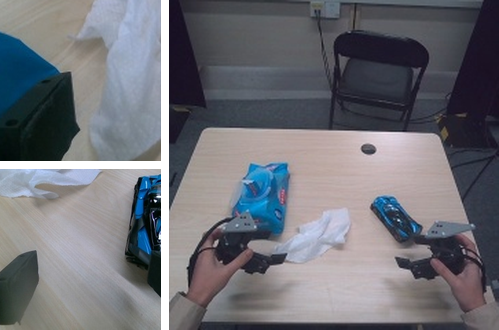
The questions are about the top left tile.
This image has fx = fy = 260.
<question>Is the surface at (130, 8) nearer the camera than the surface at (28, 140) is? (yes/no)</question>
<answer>No.</answer>
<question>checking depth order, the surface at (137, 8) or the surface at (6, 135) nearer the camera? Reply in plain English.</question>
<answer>That would be the surface at (6, 135).</answer>
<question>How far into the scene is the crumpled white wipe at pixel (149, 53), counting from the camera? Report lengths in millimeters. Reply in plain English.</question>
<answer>The camera is 175 millimetres from the crumpled white wipe at pixel (149, 53).</answer>
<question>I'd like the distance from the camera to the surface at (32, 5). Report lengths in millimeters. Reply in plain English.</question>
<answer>It's 221 millimetres away.</answer>
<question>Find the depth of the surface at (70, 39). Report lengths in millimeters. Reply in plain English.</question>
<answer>Maybe 201 millimetres.</answer>
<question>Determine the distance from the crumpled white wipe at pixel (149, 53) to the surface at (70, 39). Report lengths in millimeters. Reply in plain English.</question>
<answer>About 61 millimetres apart.</answer>
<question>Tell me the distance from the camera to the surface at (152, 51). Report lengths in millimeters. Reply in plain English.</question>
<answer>Depth: 178 millimetres.</answer>
